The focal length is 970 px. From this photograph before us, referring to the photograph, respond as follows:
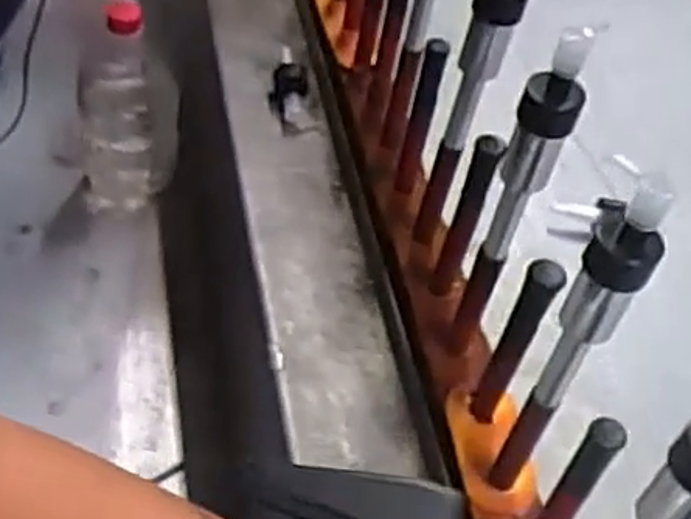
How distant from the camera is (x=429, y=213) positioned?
663mm

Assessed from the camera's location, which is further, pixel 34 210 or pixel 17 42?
pixel 17 42

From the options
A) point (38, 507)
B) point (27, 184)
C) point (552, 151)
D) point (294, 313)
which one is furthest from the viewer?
point (27, 184)

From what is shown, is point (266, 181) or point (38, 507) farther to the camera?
point (266, 181)

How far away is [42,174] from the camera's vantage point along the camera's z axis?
0.961 m

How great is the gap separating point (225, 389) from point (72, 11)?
423 millimetres

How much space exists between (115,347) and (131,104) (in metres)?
0.224

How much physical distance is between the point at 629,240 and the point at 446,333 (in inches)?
8.77

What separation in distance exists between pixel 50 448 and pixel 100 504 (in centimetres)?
3.6

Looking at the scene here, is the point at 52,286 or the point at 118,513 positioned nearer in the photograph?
the point at 118,513

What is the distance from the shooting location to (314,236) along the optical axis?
2.367 feet

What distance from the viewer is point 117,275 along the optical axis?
0.895m

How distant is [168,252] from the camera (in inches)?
40.04

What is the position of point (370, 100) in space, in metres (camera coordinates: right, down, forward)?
(0.020, -0.132, 0.804)

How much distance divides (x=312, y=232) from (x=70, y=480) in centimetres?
38.1

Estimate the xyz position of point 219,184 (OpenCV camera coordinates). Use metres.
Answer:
(-0.133, -0.079, 1.018)

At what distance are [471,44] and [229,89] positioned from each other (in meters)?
0.298

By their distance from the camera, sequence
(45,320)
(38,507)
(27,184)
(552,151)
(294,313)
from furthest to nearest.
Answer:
(27,184), (45,320), (294,313), (552,151), (38,507)

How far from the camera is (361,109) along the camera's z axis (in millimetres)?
812

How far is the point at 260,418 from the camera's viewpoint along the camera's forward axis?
86.2 cm

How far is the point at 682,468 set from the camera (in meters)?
0.369

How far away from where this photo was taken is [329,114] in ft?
2.751

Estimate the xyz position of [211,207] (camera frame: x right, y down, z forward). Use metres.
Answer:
(-0.139, -0.054, 1.003)
